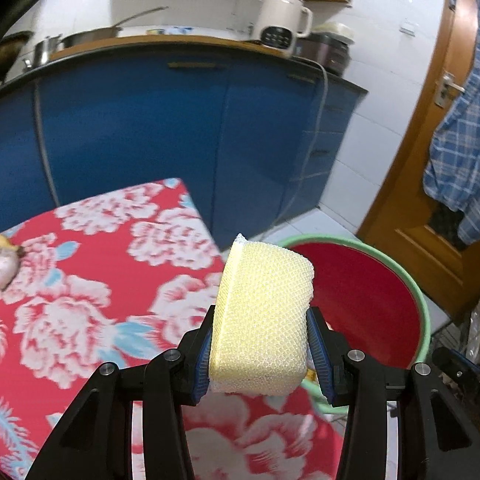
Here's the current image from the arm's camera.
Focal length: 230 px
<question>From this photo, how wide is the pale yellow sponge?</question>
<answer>Just about 45 millimetres.</answer>
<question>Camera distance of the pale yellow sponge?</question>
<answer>It's roughly 97 millimetres from the lens.</answer>
